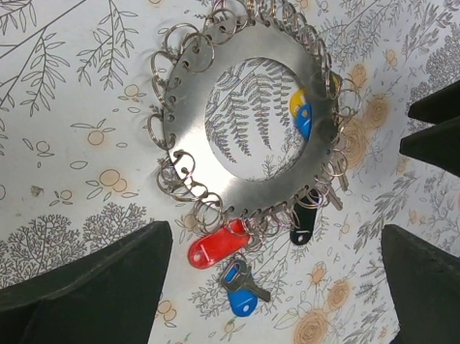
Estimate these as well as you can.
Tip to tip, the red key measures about 45 millimeters.
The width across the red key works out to 21 millimeters.
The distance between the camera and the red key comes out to 266 millimeters.
